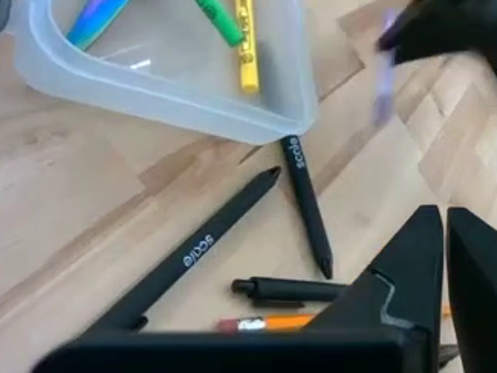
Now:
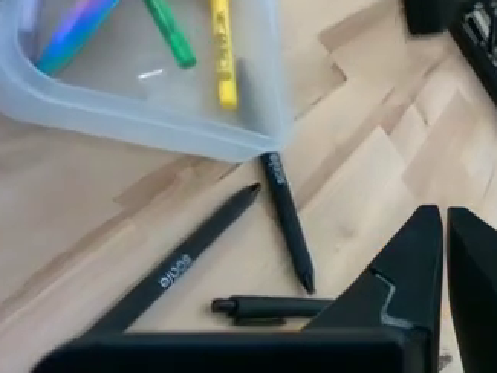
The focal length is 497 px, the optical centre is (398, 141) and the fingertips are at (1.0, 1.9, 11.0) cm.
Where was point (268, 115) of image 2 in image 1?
[290, 98]
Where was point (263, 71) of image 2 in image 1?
[286, 54]
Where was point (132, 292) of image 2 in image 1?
[156, 270]
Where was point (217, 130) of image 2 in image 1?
[240, 111]
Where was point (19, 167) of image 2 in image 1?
[47, 141]
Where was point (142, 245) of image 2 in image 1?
[166, 223]
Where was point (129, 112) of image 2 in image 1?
[154, 89]
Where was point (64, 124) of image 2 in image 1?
[91, 99]
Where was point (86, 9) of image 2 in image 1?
out of view
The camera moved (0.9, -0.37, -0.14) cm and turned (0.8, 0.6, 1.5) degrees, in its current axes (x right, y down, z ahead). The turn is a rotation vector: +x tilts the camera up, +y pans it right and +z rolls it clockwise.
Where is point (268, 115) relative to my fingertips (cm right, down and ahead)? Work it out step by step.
In image 1: (290, 98)
Lens distortion: small
Without the rotation = (290, 98) rotated by (-0.8, -0.6, -1.5) degrees = (284, 108)
Parallax in x = 284 - 268 = 16 px
Pixels from centre = 284 - 398 = -114 px
Depth = (focal length * move right - pixels from centre * move ahead) / parallax = (497 * 0.9 - (-114) * (-0.14)) / 16 = (447.3 - 15.96) / 16 = 431.34 / 16 = 27.0 cm
Right of the camera = (x - centre x) * depth / focal length = (268 - 398) * 27.0 / 497 = -7.1 cm
Down from the camera = (y - centre y) * depth / focal length = (115 - 141) * 27.0 / 497 = -1.4 cm
From the fingertips = (right, down, depth) - fingertips = (-7.1, -1.4, 27.0) - (1.0, 1.9, 11.0) = (-8.1, -3.3, 16.0) cm
Between the fingers? no
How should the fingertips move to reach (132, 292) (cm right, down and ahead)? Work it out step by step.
In image 1: (156, 270)
Lens distortion: small
Without the rotation = (156, 270) rotated by (-0.8, -0.6, -1.5) degrees = (152, 285)
Parallax in x = 152 - 132 = 20 px
Pixels from centre = 152 - 398 = -246 px
Depth = (focal length * move right - pixels from centre * move ahead) / parallax = (497 * 0.9 - (-246) * (-0.14)) / 20 = (447.3 - 34.44) / 20 = 412.86 / 20 = 20.6 cm
Right of the camera = (x - centre x) * depth / focal length = (132 - 398) * 20.6 / 497 = -11.0 cm
Down from the camera = (y - centre y) * depth / focal length = (292 - 141) * 20.6 / 497 = 6.3 cm
From the fingertips = (right, down, depth) - fingertips = (-11.0, 6.3, 20.6) - (1.0, 1.9, 11.0) = (-12.0, 4.4, 9.6) cm
Between the fingers? no
